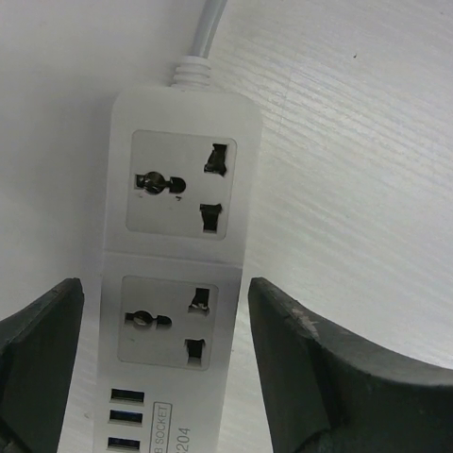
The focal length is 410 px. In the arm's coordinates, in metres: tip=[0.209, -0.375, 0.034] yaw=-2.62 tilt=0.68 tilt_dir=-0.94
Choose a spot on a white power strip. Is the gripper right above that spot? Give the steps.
White power strip: at (186, 131)
Spot straight below the gripper: (163, 278)
Offset right in the picture ≈ 0.009 m
Offset up in the picture ≈ 0.051 m
Picture right, in the arm's axes = (cos(yaw), sin(yaw)) = (cos(-2.62), sin(-2.62)) = (-0.867, -0.498)
Picture up, in the arm's axes = (-sin(yaw), cos(yaw)) = (0.498, -0.867)
Move = offset right × picture right + offset up × picture up = 0.009 × (-0.867, -0.498) + 0.051 × (0.498, -0.867) = (0.018, -0.049) m
Goal = tip + move = (0.209, -0.375) + (0.018, -0.049) = (0.227, -0.424) m
Length of the move = √(0.018² + (-0.049)²) = 0.052 m
Lined up (within 0.02 m)? 0.052 ≥ 0.02, so no
